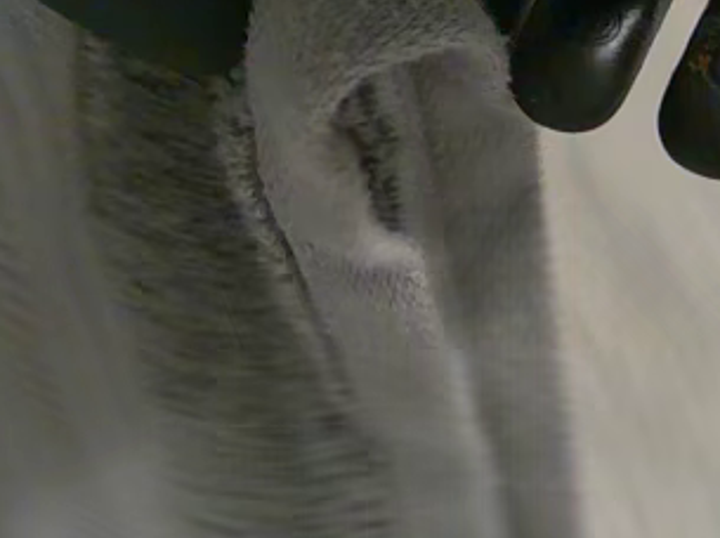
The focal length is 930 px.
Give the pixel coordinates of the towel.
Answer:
(159, 423)

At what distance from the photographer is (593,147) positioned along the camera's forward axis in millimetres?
581

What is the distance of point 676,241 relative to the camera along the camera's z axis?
575 mm

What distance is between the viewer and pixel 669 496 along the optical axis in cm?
61.1

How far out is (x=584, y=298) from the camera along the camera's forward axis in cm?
60.3
